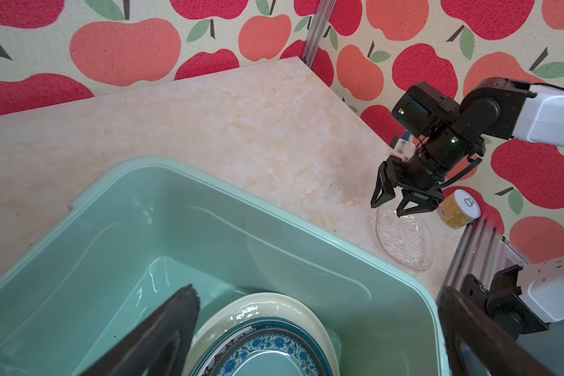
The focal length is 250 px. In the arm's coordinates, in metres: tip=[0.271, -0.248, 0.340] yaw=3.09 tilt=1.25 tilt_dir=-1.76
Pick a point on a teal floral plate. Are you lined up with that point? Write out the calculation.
Teal floral plate: pixel (266, 358)
Where the gripper would land, going straight down: (228, 369)
Gap right in the picture ~ 0.042 m
Gap up in the picture ~ 0.010 m
Picture right, in the arm's axes = (cos(yaw), sin(yaw)) = (cos(3.09), sin(3.09)) = (-0.999, 0.052)
Picture up, in the arm's axes = (-sin(yaw), cos(yaw)) = (-0.052, -0.999)
Move = gap right * picture right + gap up * picture up = 0.042 * (-0.999, 0.052) + 0.010 * (-0.052, -0.999) = (-0.042, -0.008) m
Target = tip + move = (0.271, -0.248) + (-0.042, -0.008) = (0.229, -0.256) m
Distance to move = sqrt((-0.042)**2 + (-0.008)**2) = 0.043 m
Lined up (within 0.02 m)? 0.043 >= 0.02, so no
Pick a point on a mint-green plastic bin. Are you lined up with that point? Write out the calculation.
Mint-green plastic bin: pixel (235, 231)
Where the gripper would land, going straight down: (228, 369)
Gap right in the picture ~ -0.029 m (as if seen from straight overhead; perspective puts the point's pixel right of the landing spot)
Gap up in the picture ~ 0.111 m
Picture right, in the arm's axes = (cos(yaw), sin(yaw)) = (cos(3.09), sin(3.09)) = (-0.999, 0.052)
Picture up, in the arm's axes = (-sin(yaw), cos(yaw)) = (-0.052, -0.999)
Move = gap right * picture right + gap up * picture up = -0.029 * (-0.999, 0.052) + 0.111 * (-0.052, -0.999) = (0.023, -0.112) m
Target = tip + move = (0.271, -0.248) + (0.023, -0.112) = (0.294, -0.360) m
Distance to move = sqrt(0.023**2 + (-0.112)**2) = 0.114 m
Lined up (within 0.02 m)? 0.114 >= 0.02, so no
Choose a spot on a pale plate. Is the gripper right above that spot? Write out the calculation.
Pale plate: pixel (274, 304)
Where the gripper would land, going straight down: (228, 369)
Gap right in the picture ~ 0.048 m
Gap up in the picture ~ 0.069 m
Picture right, in the arm's axes = (cos(yaw), sin(yaw)) = (cos(3.09), sin(3.09)) = (-0.999, 0.052)
Picture up, in the arm's axes = (-sin(yaw), cos(yaw)) = (-0.052, -0.999)
Move = gap right * picture right + gap up * picture up = 0.048 * (-0.999, 0.052) + 0.069 * (-0.052, -0.999) = (-0.052, -0.066) m
Target = tip + move = (0.271, -0.248) + (-0.052, -0.066) = (0.219, -0.314) m
Distance to move = sqrt((-0.052)**2 + (-0.066)**2) = 0.084 m
Lined up (within 0.02 m)? 0.084 >= 0.02, so no
